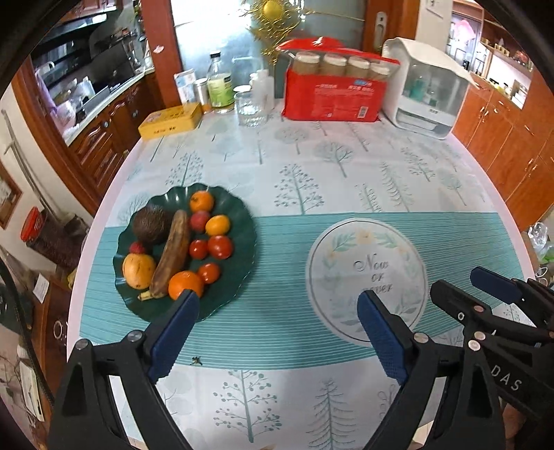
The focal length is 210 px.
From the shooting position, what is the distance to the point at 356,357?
0.744ft

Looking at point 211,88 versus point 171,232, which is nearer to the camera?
point 171,232

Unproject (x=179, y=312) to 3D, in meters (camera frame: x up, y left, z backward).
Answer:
(-0.037, 0.046, -0.090)

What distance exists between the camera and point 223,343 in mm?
242

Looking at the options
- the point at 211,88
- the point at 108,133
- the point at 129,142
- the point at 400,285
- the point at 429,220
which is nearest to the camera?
the point at 400,285

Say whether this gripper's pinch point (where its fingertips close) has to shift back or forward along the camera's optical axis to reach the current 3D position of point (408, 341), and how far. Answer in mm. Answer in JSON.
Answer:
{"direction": "back", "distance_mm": 65}

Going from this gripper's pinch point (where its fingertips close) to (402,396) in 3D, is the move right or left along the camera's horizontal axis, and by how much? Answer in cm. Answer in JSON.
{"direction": "right", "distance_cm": 4.0}

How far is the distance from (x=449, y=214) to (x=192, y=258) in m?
0.510

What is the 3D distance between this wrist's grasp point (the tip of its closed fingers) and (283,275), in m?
0.162

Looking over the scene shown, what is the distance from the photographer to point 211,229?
30.2 centimetres

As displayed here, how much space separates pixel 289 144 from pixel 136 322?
0.460m

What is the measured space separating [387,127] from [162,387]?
0.788 m

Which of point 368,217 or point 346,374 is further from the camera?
point 368,217

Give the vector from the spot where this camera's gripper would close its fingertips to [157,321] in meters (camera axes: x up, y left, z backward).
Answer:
(-0.005, 0.054, 0.050)

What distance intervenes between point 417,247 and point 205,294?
346 millimetres

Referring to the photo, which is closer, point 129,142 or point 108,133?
point 108,133

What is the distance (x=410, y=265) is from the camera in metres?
0.292

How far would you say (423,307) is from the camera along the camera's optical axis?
25.4cm

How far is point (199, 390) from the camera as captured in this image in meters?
0.205

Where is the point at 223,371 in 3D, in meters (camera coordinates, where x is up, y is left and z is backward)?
(-0.171, 0.066, -0.221)

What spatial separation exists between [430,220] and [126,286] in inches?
21.51

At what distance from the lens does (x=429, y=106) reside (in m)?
0.414

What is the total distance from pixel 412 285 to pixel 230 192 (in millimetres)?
347

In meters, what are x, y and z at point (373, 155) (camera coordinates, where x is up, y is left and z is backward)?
(0.183, -0.227, -0.435)

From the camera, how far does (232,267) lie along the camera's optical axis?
286 millimetres

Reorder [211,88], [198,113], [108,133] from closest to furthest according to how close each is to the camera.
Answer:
[211,88] < [198,113] < [108,133]

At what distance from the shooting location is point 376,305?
9.3 cm
